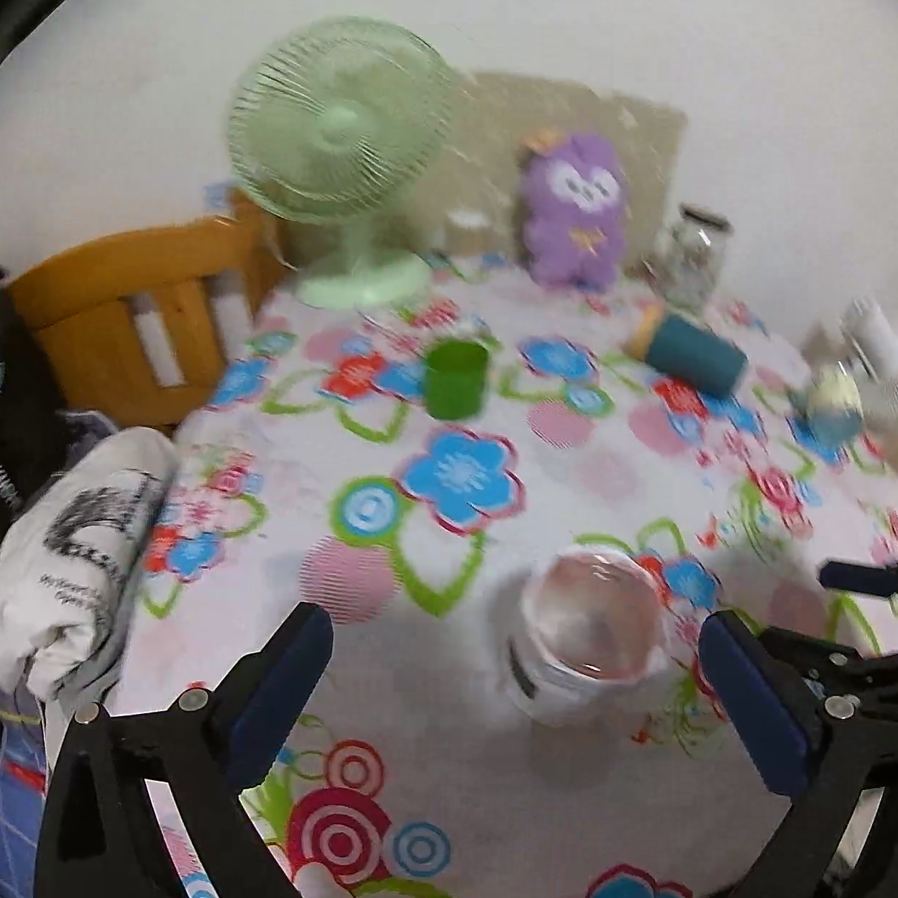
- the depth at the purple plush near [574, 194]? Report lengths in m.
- 0.46 meters.
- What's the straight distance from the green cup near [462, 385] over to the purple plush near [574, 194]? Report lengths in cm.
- 35 centimeters.
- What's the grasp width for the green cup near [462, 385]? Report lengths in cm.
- 5 centimeters.
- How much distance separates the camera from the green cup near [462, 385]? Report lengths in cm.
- 31 centimeters.
